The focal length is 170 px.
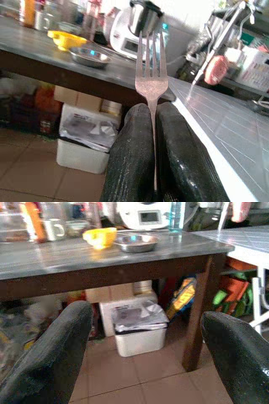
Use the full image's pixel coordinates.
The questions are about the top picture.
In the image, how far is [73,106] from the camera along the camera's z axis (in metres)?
1.133

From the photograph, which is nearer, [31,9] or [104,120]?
[31,9]

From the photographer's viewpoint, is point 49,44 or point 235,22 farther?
point 235,22

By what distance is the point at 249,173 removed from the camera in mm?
305

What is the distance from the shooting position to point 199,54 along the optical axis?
105.8 centimetres

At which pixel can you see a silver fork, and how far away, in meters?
(151, 87), 0.119 meters

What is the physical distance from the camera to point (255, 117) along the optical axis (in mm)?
719

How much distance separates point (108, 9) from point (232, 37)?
2.758 ft

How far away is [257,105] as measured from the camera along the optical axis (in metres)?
0.808

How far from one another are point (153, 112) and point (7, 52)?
0.613m

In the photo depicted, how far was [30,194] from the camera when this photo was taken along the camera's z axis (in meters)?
0.860

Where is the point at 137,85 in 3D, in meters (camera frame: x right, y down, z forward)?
(0.002, -0.009, 0.121)

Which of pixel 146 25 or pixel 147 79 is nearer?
pixel 147 79

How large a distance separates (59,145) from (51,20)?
0.682 metres

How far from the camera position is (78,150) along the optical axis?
0.986 metres

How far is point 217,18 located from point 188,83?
1.711ft

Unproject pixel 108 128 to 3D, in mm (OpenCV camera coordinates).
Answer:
(-166, 189, 1056)

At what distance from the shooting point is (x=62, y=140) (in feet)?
3.132
